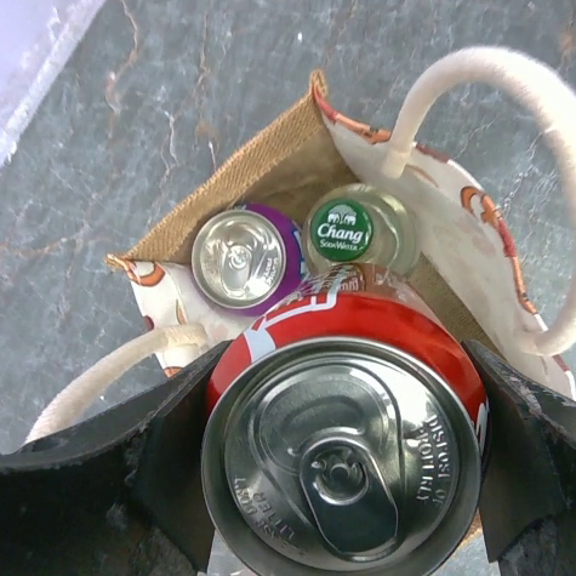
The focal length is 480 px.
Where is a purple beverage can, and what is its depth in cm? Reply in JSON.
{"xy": [249, 266], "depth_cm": 25.7}
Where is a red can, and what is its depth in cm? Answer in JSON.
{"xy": [360, 300], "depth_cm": 10.4}
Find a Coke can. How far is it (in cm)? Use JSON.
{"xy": [343, 443], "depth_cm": 8.7}
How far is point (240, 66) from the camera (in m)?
0.374
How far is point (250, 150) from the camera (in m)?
0.220
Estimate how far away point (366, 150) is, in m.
0.236
